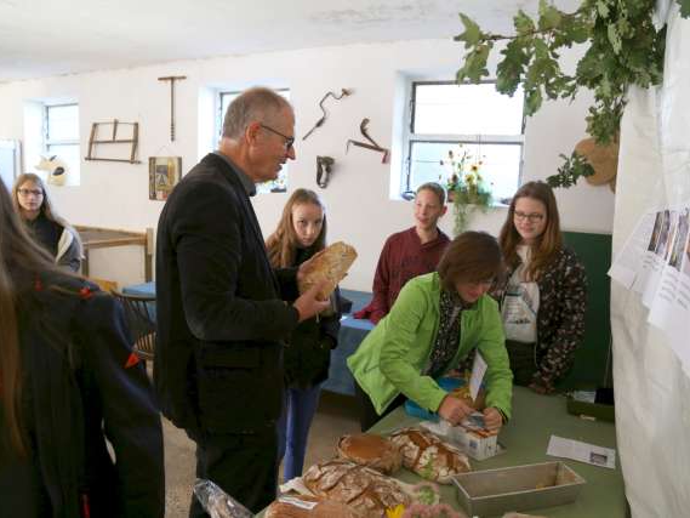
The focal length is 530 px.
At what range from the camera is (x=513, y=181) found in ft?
12.7

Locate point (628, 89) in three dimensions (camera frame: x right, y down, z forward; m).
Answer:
(0.66, -0.39, 1.21)

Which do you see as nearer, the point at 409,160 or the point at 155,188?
the point at 409,160

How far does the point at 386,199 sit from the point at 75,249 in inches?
84.9

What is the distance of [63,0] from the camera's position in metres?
3.37

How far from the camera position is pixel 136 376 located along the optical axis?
2.93ft

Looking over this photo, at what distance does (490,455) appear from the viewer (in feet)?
4.50

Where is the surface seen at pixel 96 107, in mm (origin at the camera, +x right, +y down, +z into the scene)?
(-2581, -1577, 5615)

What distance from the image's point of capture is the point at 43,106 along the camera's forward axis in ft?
21.1

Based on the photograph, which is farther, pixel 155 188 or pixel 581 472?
pixel 155 188

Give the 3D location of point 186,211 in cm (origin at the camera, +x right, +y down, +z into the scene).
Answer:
(-38, -11, 130)

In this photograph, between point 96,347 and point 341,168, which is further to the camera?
point 341,168

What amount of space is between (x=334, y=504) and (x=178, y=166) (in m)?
4.58

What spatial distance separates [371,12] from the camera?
3281 millimetres

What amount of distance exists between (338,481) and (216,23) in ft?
11.3

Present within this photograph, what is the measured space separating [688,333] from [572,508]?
0.73 meters

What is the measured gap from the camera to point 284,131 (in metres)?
1.49

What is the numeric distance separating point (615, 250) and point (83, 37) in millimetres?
4371

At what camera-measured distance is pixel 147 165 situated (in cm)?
529

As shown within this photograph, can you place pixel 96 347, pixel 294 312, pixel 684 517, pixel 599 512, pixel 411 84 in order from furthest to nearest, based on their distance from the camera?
pixel 411 84 → pixel 294 312 → pixel 599 512 → pixel 96 347 → pixel 684 517

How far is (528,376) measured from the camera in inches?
75.9

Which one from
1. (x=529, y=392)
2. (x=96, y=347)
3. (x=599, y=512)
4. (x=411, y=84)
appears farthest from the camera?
(x=411, y=84)

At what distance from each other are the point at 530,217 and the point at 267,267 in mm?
1105
